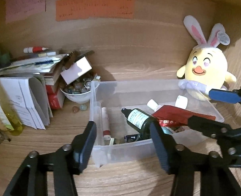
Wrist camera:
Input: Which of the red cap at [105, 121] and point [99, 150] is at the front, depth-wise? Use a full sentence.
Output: Between point [99, 150] and the red cap at [105, 121], the nearer to the camera turns out to be point [99, 150].
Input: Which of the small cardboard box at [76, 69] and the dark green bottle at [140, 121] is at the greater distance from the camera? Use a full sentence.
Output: Out of the small cardboard box at [76, 69] and the dark green bottle at [140, 121], the one further from the camera is the small cardboard box.
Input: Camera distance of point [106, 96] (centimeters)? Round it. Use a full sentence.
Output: In camera coordinates, point [106, 96] has a depth of 29cm.
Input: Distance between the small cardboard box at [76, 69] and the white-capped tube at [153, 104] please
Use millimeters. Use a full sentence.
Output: A straight line from the small cardboard box at [76, 69] to the white-capped tube at [153, 104] would be 204mm long.
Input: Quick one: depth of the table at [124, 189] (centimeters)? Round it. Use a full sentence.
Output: In this image, the depth of the table at [124, 189] is roughly 16cm.
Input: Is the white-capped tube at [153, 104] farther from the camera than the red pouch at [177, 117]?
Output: Yes
